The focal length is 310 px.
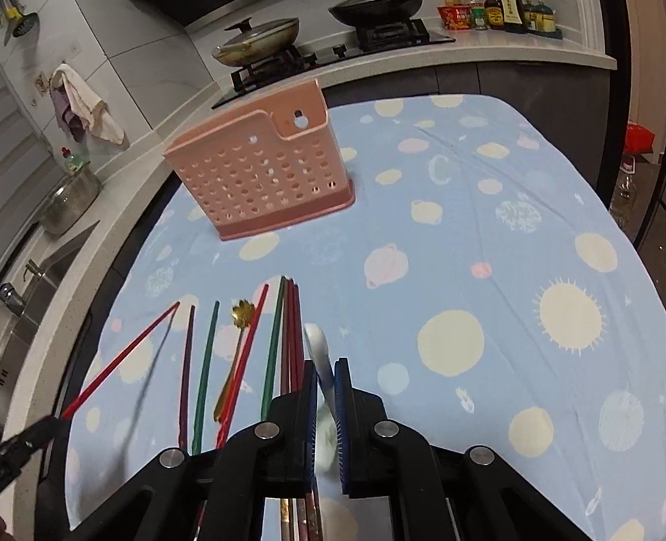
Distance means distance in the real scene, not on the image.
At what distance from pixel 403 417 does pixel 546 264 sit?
0.181m

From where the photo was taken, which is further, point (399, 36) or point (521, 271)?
point (399, 36)

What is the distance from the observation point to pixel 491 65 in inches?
23.61

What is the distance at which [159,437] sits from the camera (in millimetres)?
225

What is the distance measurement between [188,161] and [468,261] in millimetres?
302

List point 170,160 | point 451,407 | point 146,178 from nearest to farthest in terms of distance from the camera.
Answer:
point 451,407
point 170,160
point 146,178

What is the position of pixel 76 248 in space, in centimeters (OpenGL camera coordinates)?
(-60.6, 6.7, -54.2)

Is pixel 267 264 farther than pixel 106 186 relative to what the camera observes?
No

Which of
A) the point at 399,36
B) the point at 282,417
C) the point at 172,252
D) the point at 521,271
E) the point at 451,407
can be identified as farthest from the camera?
the point at 399,36

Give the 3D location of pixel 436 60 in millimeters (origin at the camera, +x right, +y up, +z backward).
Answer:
(261, 533, -611)

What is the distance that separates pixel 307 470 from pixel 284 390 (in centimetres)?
17.6

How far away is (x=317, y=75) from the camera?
669 mm

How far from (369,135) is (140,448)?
0.520 metres

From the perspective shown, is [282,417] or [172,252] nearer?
[282,417]

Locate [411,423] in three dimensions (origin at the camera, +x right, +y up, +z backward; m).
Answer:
(0.053, -0.101, -0.182)

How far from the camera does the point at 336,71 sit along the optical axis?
0.656m

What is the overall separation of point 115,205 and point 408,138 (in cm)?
60.9

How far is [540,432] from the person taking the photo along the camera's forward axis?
14.7cm

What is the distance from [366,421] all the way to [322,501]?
141 mm

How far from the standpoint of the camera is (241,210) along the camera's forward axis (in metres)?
0.353

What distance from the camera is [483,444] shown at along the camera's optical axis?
6.18 inches

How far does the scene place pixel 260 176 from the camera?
12.49 inches

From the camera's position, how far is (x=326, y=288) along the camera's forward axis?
0.281 meters
